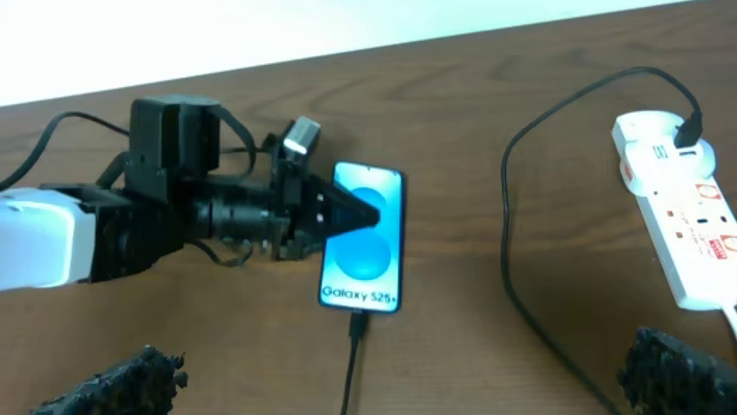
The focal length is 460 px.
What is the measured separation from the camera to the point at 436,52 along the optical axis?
63.2 centimetres

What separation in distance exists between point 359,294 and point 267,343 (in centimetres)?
10.1

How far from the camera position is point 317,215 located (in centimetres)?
42.1

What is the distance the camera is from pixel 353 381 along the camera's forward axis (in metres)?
0.40

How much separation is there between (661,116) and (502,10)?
0.853 feet

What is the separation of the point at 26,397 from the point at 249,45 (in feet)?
1.64

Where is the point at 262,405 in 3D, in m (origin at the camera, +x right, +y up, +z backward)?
(-0.094, -0.177, -0.405)

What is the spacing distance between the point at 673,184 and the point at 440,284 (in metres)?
0.22

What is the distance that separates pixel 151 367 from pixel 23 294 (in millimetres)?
592

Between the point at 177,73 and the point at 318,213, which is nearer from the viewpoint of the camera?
the point at 318,213

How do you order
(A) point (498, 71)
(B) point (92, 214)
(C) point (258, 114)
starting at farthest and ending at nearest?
(C) point (258, 114), (A) point (498, 71), (B) point (92, 214)

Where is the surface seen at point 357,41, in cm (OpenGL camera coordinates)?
(-1.4, 23.4, -64.9)

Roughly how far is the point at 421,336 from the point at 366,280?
7.3cm

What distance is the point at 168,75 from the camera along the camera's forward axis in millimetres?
711

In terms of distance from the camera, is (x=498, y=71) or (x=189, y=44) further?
(x=189, y=44)

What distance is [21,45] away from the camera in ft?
2.22

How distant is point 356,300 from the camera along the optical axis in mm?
427

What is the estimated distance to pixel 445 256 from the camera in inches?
17.64

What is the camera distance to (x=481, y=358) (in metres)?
0.38

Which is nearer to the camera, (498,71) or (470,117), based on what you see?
(470,117)

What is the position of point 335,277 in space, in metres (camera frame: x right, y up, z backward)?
(-0.031, -0.067, -0.434)

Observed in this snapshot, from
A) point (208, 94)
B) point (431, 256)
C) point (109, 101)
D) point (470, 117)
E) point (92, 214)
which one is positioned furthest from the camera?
point (109, 101)

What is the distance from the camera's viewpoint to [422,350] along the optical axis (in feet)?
1.31
